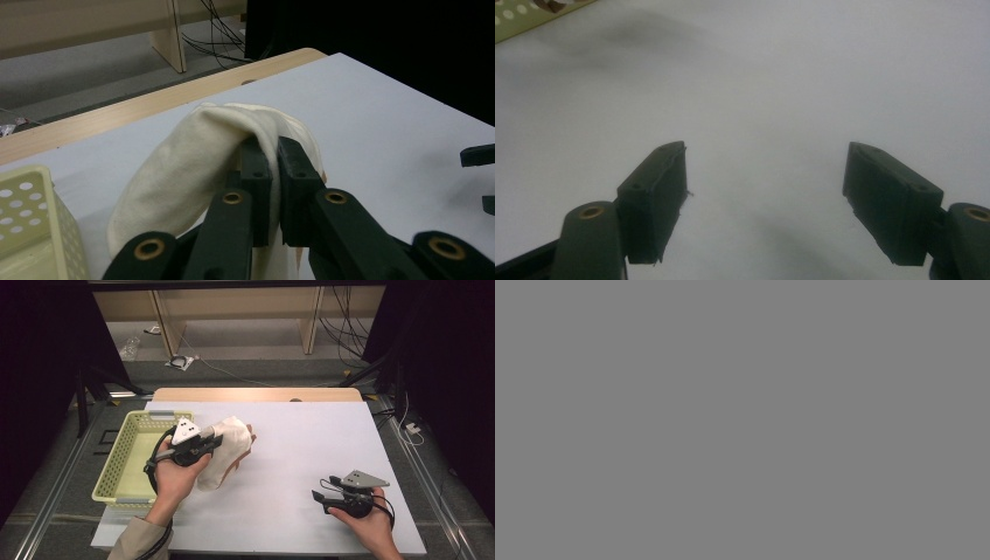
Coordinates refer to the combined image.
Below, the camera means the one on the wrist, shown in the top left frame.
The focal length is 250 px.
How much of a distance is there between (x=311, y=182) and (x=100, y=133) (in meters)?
0.390

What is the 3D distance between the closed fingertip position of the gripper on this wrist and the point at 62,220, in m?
0.218

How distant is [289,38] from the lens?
1486mm

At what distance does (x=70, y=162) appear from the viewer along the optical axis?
338 millimetres

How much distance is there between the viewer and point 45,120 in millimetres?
1449

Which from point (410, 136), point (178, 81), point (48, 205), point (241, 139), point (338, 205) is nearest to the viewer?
point (338, 205)

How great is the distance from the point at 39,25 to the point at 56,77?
0.621 metres

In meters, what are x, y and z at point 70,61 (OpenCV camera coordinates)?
(-1.382, -0.621, 1.967)

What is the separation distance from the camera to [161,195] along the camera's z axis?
0.113 meters

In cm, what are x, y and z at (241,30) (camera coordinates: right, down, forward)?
(-4.6, -102.6, 236.5)

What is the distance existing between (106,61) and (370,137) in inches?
84.12

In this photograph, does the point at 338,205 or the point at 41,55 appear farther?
the point at 41,55

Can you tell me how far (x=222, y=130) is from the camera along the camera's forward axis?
0.344 feet

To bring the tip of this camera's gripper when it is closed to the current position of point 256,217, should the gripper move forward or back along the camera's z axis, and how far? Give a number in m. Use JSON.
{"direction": "back", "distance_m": 0.036}

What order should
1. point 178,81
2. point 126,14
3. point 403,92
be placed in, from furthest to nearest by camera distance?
point 178,81, point 126,14, point 403,92

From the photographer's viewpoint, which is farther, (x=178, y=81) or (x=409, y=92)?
(x=178, y=81)

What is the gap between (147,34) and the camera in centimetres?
236.3

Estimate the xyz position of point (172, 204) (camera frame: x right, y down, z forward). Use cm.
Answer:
(-3.4, 2.9, 11.4)

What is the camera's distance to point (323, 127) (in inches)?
16.15

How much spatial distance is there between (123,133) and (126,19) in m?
1.398

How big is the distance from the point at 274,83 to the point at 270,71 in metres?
0.086

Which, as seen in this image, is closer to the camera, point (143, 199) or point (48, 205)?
point (143, 199)

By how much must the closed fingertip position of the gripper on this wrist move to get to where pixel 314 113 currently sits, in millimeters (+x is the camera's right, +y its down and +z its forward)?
(107, -54, 323)

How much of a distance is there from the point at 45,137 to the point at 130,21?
1.355m

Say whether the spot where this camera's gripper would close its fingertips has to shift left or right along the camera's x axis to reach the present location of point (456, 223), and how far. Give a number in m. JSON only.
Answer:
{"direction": "right", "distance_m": 0.234}

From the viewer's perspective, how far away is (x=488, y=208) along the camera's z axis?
0.244 m

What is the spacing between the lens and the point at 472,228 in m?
0.288
